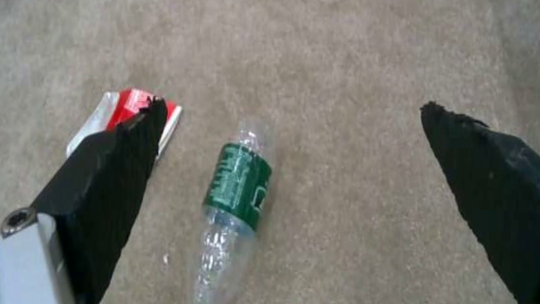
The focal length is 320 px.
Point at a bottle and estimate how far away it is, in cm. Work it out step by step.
Location: (236, 194)
Edge pixels: (202, 212), (257, 225)
Apparent span = sqrt((257 - 202)^2 + (225 - 212)^2) = 57 px
Real span ≈ 5.5 cm
Depth = focal length * real span / apparent span = 320 * 5.5 / 57 = 30.9 cm
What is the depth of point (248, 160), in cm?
32.2
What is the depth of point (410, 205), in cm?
34.7
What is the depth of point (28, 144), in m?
0.432
